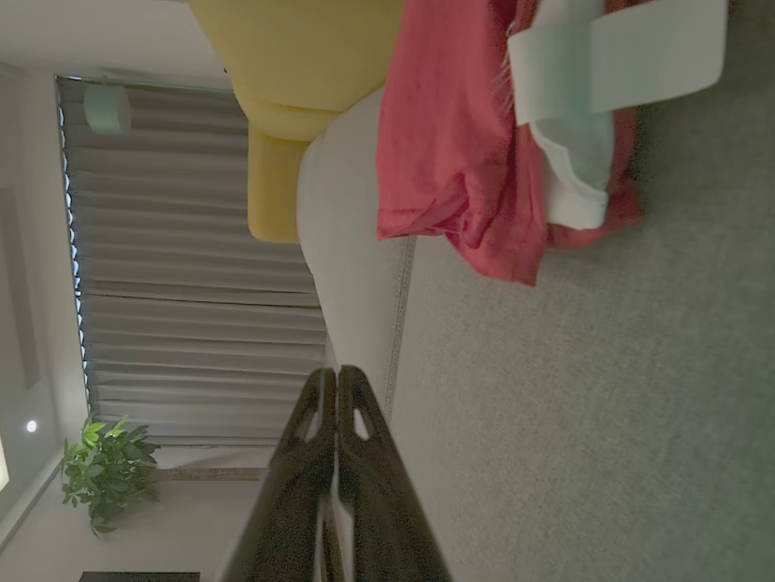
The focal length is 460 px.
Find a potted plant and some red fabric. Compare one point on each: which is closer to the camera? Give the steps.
Potted plant: pixel (109, 463), depth ≈ 325.6 cm
Red fabric: pixel (463, 166), depth ≈ 16.7 cm
Compare the depths: 16.7 < 325.6
Closer: red fabric
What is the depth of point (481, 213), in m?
0.165
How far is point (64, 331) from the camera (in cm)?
370.4
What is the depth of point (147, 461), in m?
3.427
